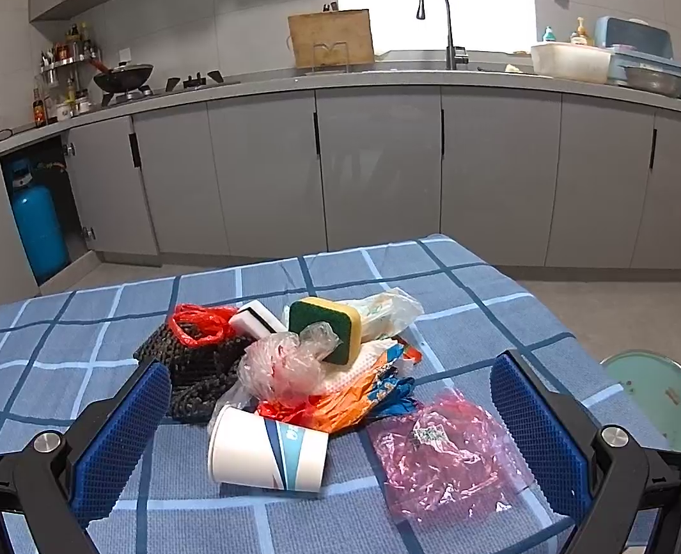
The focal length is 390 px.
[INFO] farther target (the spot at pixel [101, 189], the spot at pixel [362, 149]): The spot at pixel [101, 189].
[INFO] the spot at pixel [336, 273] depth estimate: 0.61m.
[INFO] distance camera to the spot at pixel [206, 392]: 0.37m.
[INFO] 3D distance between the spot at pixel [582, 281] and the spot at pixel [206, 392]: 1.52m.
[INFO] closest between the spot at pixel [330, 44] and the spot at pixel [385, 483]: The spot at pixel [385, 483].
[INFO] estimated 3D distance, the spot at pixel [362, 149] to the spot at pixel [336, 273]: 0.82m.
